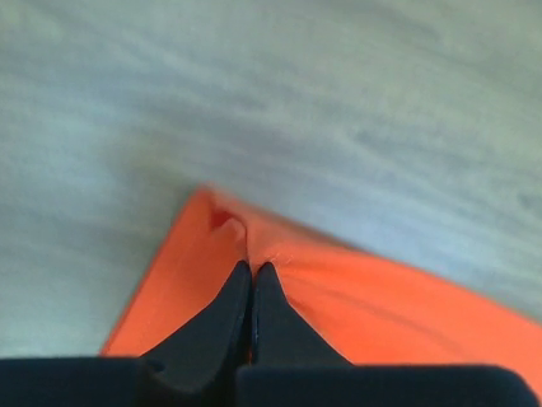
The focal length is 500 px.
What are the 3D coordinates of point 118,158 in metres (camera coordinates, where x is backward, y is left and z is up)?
(-0.253, 0.077, 0.023)

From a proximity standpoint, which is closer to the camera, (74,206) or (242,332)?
(242,332)

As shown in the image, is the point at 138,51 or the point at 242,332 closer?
the point at 242,332

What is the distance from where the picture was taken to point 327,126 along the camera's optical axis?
11.03 inches

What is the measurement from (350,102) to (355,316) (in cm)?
12.5

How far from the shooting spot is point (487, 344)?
0.321 metres

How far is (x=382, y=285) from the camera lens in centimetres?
29.7

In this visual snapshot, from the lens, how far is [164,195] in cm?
26.1

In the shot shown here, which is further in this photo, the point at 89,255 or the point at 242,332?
the point at 89,255

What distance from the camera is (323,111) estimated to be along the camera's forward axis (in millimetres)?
279

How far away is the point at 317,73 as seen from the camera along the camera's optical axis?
27.6 centimetres

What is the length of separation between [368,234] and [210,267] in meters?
0.094

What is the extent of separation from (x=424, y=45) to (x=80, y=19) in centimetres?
18.8

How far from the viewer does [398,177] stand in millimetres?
294

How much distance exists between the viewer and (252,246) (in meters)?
0.274

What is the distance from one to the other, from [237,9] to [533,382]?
30.7 cm

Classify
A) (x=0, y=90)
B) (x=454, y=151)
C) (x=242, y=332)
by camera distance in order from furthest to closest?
(x=454, y=151)
(x=0, y=90)
(x=242, y=332)

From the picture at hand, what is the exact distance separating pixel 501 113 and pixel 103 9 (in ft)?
0.780

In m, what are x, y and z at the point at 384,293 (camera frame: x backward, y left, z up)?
(-0.298, -0.069, -0.054)

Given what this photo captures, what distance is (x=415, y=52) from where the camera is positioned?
11.41 inches

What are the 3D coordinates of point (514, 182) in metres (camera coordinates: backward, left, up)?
(-0.315, -0.156, 0.013)

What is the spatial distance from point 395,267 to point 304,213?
0.067m

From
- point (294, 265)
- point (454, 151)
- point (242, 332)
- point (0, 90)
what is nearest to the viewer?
point (242, 332)
